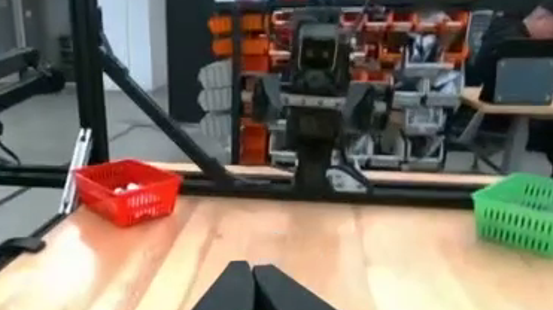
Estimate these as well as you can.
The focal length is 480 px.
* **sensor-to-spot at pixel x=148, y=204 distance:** 66.7 centimetres.
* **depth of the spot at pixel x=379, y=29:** 234.1 centimetres.
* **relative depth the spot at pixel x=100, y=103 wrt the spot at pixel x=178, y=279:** 24.5 centimetres.
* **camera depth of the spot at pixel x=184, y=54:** 390.4 centimetres.
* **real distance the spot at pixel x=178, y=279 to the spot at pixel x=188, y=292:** 3.0 centimetres.
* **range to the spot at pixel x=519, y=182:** 74.5 centimetres.
